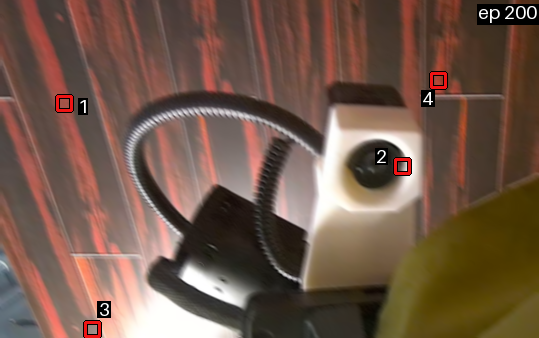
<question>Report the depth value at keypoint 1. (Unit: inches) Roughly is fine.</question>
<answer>It's about 29 inches away.</answer>
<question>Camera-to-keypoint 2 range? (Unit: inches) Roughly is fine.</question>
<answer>Somewhere near 6 inches.</answer>
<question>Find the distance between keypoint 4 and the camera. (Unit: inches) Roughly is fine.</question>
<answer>That's 22 inches.</answer>
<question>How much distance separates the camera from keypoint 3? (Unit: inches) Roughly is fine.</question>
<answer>Approximately 34 inches.</answer>
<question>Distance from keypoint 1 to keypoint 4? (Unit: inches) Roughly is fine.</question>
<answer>Close to 21 inches.</answer>
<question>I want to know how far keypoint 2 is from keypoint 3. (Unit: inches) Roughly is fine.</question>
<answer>~33 inches</answer>
